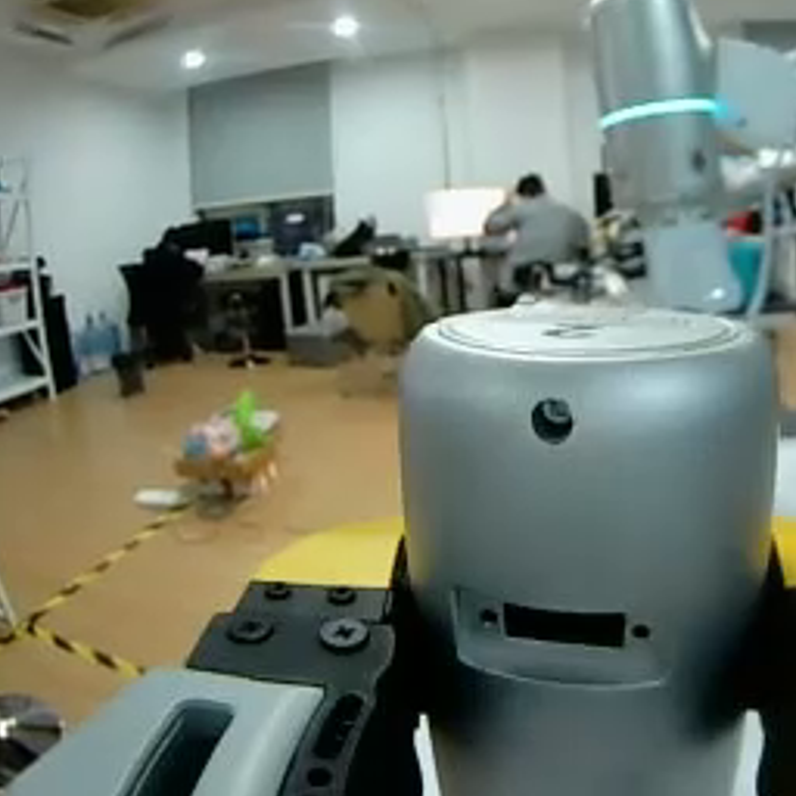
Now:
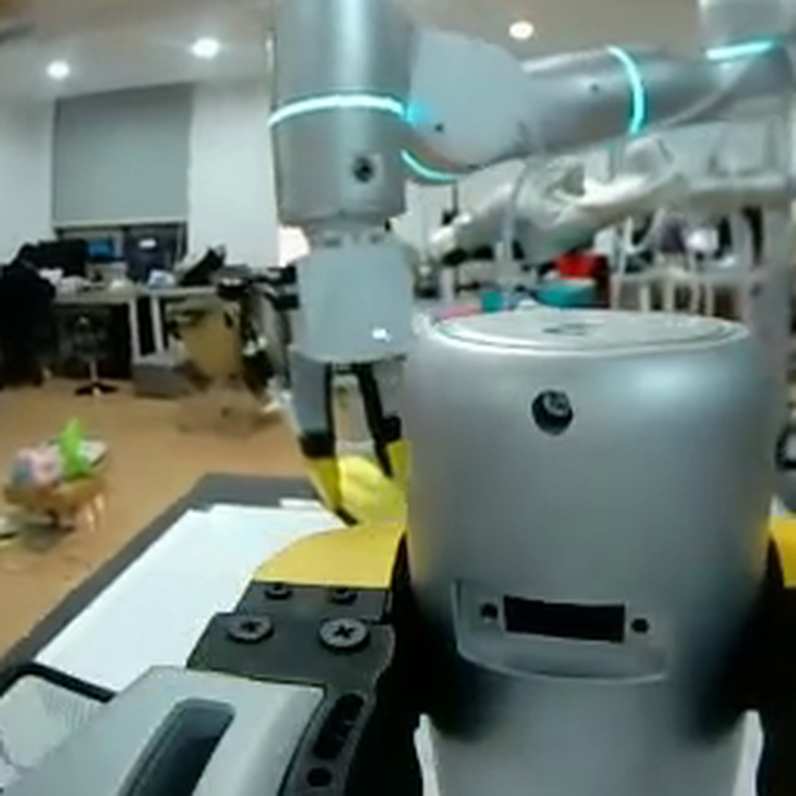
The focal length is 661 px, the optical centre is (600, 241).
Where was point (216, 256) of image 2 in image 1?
[367, 227]
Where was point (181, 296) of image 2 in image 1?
[336, 268]
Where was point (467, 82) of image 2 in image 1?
[754, 81]
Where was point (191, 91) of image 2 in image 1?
[328, 69]
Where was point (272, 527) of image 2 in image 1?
hidden
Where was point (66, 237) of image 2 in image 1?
[209, 218]
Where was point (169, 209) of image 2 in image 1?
[313, 184]
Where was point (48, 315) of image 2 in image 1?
[196, 294]
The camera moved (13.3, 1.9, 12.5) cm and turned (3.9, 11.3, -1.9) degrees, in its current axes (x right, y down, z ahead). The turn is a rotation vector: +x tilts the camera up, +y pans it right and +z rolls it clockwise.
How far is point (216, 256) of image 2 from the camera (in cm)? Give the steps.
Match in image 1: (367, 227)
Lens distortion: too large to triangulate
Estimated depth: about 445.5 cm
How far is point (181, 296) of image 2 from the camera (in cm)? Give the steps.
Match in image 1: (336, 268)
Lens distortion: too large to triangulate
Estimated depth: about 415.2 cm
